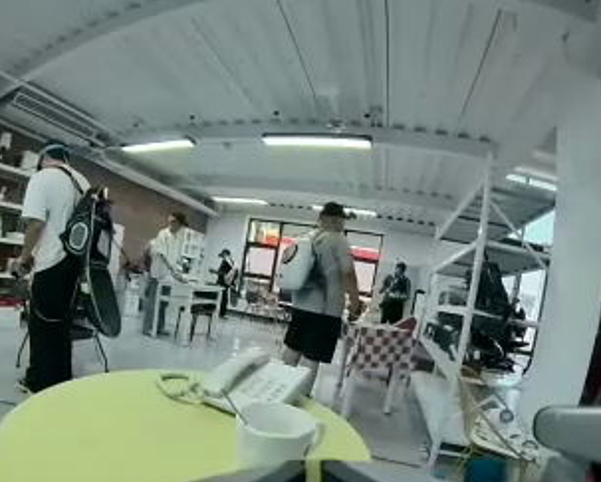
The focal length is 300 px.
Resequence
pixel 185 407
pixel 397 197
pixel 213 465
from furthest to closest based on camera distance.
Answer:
pixel 397 197 → pixel 185 407 → pixel 213 465

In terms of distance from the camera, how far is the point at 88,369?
1.913 meters

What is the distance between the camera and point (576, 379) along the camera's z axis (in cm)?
101.6

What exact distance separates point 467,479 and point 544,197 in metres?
1.698

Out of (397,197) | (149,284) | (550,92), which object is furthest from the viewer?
(397,197)

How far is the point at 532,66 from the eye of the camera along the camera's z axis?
1647 millimetres

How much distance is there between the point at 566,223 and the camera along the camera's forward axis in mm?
1279

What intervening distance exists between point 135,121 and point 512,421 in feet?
15.080

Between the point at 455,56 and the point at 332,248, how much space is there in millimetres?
1591

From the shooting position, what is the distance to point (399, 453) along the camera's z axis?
1.526m

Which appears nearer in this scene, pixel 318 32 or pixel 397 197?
pixel 318 32

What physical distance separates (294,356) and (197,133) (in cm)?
280.4

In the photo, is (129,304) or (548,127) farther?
(129,304)

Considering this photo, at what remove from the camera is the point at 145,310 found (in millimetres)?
3285

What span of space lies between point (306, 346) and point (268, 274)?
229.7 cm

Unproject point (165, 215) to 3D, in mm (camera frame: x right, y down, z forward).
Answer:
(-2177, -471, 4712)

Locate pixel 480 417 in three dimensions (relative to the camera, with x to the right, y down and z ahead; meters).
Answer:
(0.812, 0.749, 1.048)

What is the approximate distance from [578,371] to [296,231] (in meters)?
3.668

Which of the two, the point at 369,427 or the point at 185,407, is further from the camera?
the point at 369,427

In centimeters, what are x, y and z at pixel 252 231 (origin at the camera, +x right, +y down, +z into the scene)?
(-70.2, -15.6, 445.4)

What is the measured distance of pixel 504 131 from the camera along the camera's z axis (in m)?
2.393

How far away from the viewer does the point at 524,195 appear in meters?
1.578

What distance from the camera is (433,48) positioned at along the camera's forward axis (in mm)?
1833
